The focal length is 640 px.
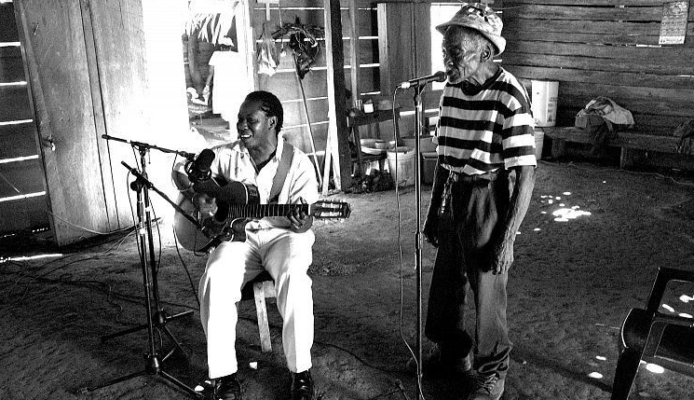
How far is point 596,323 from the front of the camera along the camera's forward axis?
4.43 metres

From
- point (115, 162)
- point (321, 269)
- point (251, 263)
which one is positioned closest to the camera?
point (251, 263)

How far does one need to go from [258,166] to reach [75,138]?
335 centimetres

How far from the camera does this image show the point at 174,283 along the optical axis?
5456 millimetres

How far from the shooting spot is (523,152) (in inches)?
121

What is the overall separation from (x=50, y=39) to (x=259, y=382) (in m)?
4.28

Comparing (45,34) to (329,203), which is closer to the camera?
(329,203)

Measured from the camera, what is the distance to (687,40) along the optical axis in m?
9.19

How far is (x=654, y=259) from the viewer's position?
226 inches

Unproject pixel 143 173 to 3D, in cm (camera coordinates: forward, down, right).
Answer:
(379, -15, -120)

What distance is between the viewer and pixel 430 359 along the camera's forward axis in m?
3.84

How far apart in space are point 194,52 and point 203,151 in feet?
28.5

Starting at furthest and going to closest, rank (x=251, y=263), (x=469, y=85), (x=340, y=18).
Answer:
1. (x=340, y=18)
2. (x=251, y=263)
3. (x=469, y=85)

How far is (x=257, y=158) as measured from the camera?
401 cm

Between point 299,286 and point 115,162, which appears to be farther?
point 115,162

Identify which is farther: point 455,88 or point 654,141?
point 654,141

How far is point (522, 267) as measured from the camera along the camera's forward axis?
18.4ft

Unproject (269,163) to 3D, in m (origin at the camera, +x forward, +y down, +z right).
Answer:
(3.96, -0.22, -0.48)

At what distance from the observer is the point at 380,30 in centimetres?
935

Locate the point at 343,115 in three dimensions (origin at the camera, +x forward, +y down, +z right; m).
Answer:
(8.36, -1.10, -0.05)

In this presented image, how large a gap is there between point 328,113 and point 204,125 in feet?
12.5

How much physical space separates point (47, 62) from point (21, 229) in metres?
1.88

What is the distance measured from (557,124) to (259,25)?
561 centimetres
